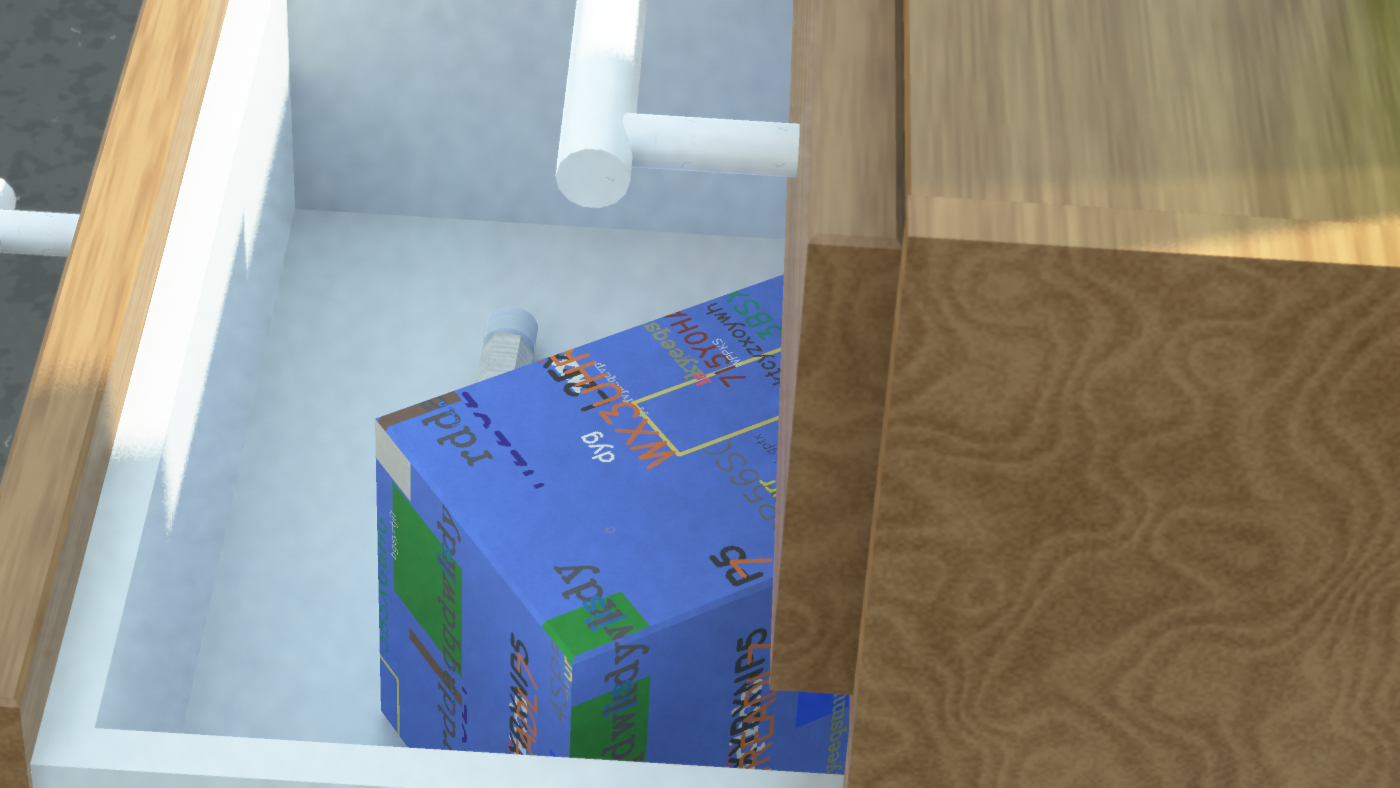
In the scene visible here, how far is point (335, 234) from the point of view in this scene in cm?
69.6

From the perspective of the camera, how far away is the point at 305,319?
0.67 meters

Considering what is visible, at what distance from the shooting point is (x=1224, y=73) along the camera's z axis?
1.427 feet

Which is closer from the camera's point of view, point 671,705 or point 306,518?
point 671,705

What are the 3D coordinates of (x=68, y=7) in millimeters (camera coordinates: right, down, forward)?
(-236, -144, 1259)

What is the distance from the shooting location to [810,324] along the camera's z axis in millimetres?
431

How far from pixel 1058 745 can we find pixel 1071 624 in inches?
0.91

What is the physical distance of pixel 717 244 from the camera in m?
0.70

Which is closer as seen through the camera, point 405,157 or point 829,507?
point 829,507

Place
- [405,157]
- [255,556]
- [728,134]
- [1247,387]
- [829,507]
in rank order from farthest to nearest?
[405,157]
[255,556]
[728,134]
[829,507]
[1247,387]

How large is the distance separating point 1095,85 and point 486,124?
27.1cm

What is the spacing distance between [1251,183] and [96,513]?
0.21 meters

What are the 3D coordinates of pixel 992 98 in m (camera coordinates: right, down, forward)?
(0.037, -0.038, 0.428)

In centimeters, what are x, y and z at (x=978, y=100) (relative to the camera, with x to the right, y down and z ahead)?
(3.5, -3.7, 42.8)

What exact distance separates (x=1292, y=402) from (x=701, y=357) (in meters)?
0.16

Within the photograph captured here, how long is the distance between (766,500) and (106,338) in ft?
0.36

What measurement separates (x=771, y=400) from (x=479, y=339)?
130mm

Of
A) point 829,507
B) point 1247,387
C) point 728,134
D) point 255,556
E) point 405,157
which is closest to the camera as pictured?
point 1247,387

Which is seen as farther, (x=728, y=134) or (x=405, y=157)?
(x=405, y=157)

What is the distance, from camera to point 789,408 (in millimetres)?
460

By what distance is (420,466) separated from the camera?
0.54m

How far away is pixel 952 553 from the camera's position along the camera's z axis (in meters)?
0.44

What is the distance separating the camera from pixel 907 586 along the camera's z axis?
443mm
